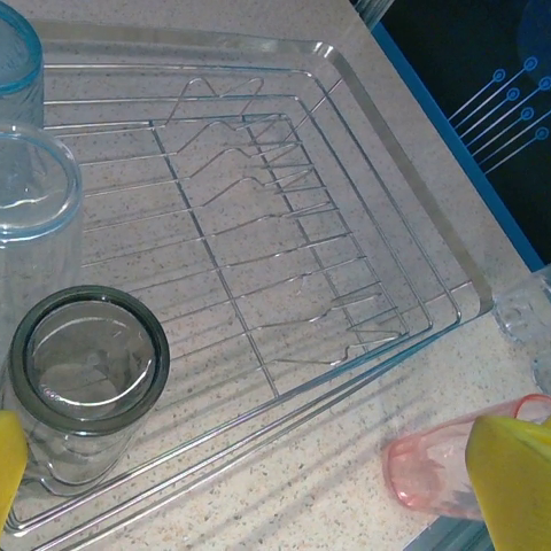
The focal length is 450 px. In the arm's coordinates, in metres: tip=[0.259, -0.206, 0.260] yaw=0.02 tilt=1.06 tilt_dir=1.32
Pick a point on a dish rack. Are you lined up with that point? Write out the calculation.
Dish rack: pixel (258, 207)
Going straight down, the gripper lands at: (81, 498)
Offset right in the image ~ 0.131 m
Offset up in the image ~ 0.278 m
Image right, in the arm's axes = (cos(yaw), sin(yaw)) = (cos(0.02), sin(0.02)) = (1.000, 0.020)
Image up, in the arm's axes = (-sin(yaw), cos(yaw)) = (-0.020, 1.000)
Move = offset right * image right + offset up * image up = 0.131 * (1.000, 0.020) + 0.278 * (-0.020, 1.000) = (0.125, 0.281) m
Goal = tip + move = (0.259, -0.206) + (0.125, 0.281) = (0.384, 0.075) m
Distance to move = sqrt(0.125**2 + 0.281**2) = 0.308 m
Lined up (within 0.02 m)? 0.308 >= 0.02, so no
